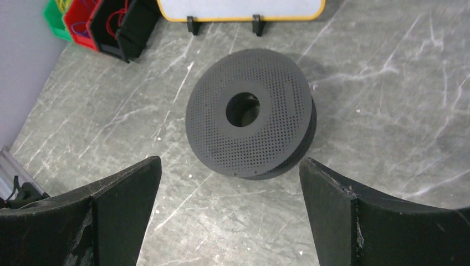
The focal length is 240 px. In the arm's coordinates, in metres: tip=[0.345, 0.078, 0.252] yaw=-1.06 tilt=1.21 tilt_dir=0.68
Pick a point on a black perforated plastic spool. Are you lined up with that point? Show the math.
Black perforated plastic spool: pixel (250, 152)
Spot straight below the gripper: (299, 188)
Offset right in the image ≈ -0.052 m
Offset up in the image ≈ 0.045 m
Image right, in the arm's axes = (cos(yaw), sin(yaw)) = (cos(-1.06), sin(-1.06)) = (0.489, -0.872)
Image up, in the arm's axes = (-sin(yaw), cos(yaw)) = (0.872, 0.489)
Move = offset right × image right + offset up × image up = -0.052 × (0.489, -0.872) + 0.045 × (0.872, 0.489) = (0.014, 0.067) m
Target = tip + move = (0.345, 0.078) + (0.014, 0.067) = (0.359, 0.145) m
Distance to move = √(0.014² + 0.067²) = 0.068 m
Lined up (within 0.02 m)? 0.068 ≥ 0.02, so no
